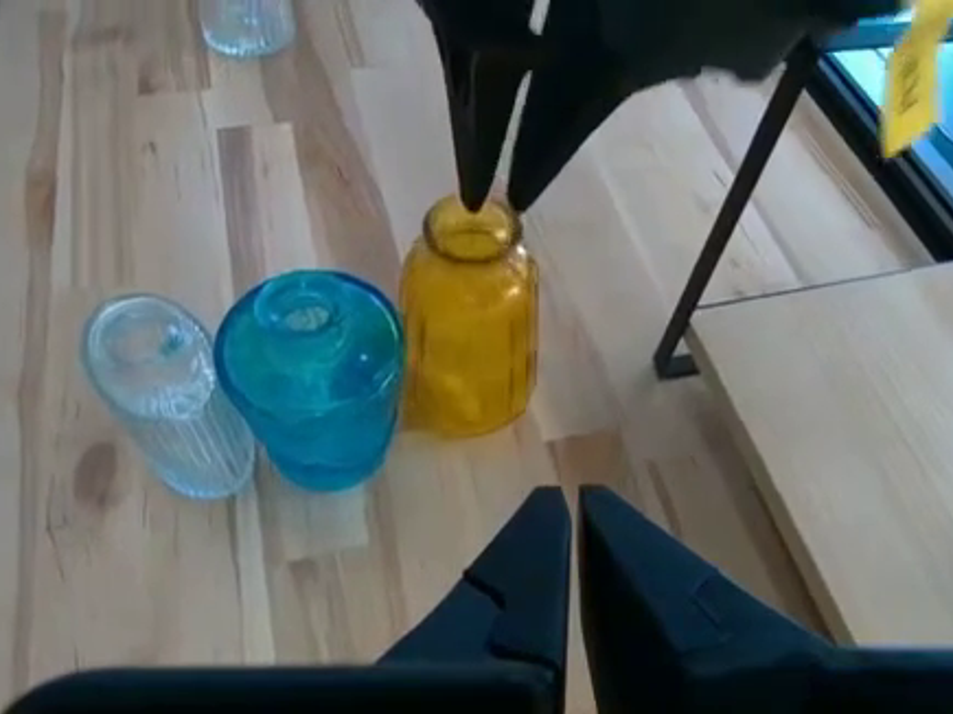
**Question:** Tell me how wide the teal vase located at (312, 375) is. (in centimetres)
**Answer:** I'd say 6 centimetres.

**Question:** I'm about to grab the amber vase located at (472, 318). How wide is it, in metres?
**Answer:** It's about 0.05 metres across.

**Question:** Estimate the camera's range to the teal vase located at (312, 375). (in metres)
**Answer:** 0.25 metres from the camera.

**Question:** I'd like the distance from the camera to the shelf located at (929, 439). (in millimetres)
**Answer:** I'd estimate 310 millimetres.

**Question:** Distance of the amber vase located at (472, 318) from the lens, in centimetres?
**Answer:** The depth is 27 centimetres.

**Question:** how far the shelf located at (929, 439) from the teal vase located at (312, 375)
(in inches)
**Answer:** Straight line: 10 inches.

